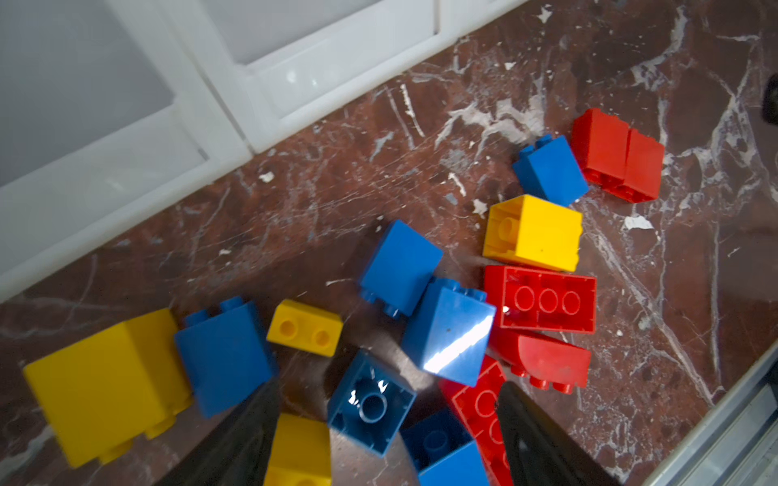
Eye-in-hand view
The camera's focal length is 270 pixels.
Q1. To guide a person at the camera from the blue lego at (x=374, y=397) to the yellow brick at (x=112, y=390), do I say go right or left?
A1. Left

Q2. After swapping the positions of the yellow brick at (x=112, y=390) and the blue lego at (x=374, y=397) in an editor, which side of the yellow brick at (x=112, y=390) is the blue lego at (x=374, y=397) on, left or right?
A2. Left

